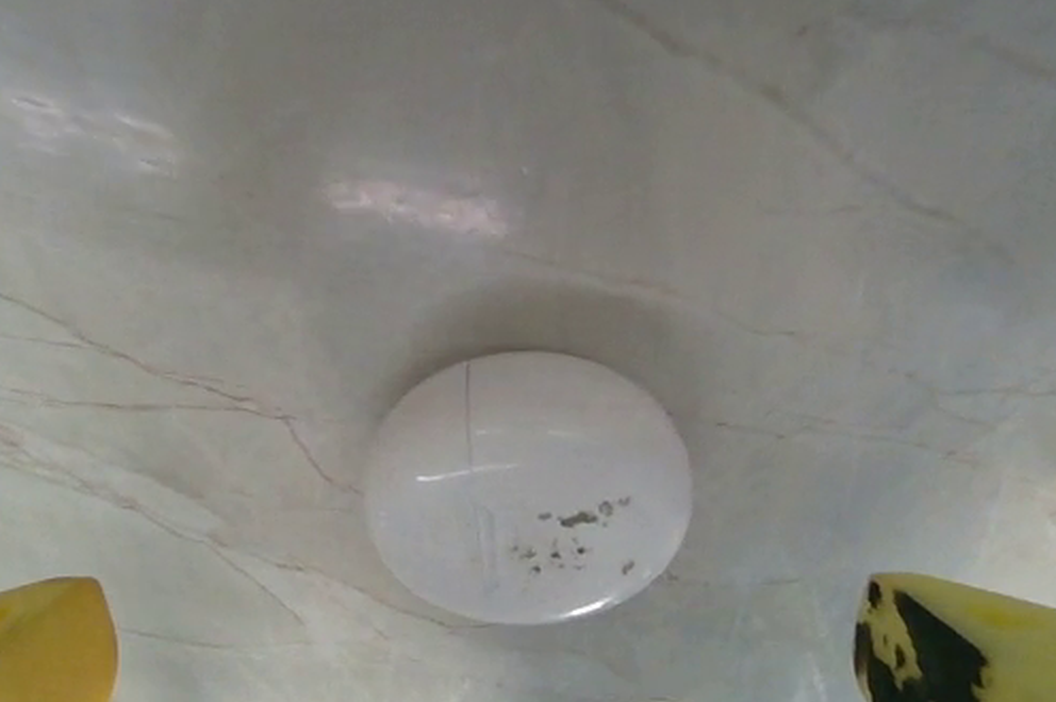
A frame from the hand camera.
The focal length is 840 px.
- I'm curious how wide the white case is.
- 1.9 in
